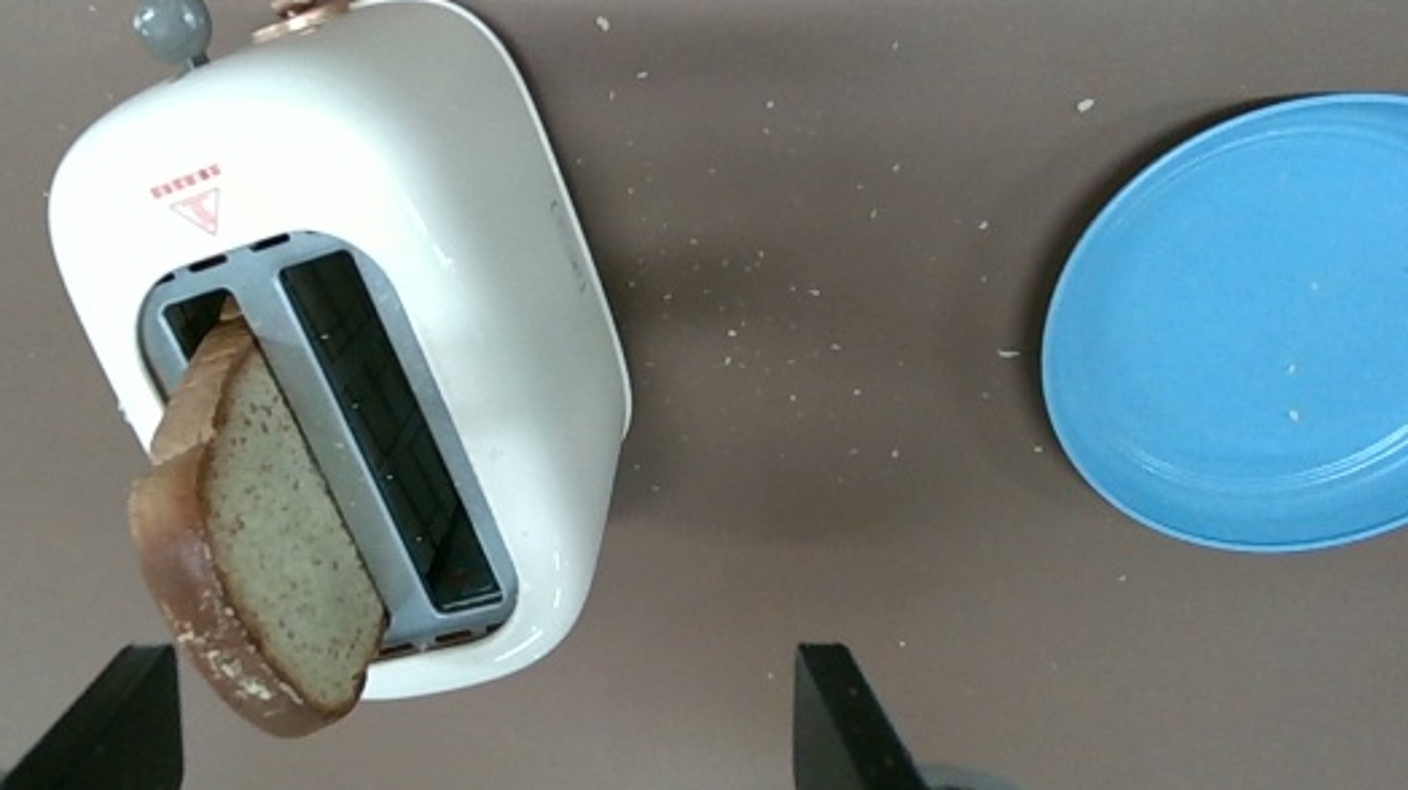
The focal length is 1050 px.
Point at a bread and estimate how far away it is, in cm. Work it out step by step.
Pixel: (253, 568)
Edge pixels: (172, 397), (328, 722)
Size in pixels = sqrt((328 - 172)^2 + (722 - 397)^2) = 361 px
Physical size ≈ 10.2 cm
Depth = focal length * physical size / size in pixels = 1050 * 10.2 / 361 = 29.7 cm
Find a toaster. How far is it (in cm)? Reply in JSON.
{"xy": [347, 178], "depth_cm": 29.6}
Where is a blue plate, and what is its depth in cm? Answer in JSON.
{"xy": [1226, 329], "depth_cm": 43.2}
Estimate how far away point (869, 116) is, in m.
0.429
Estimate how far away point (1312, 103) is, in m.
0.379
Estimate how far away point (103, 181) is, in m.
0.304
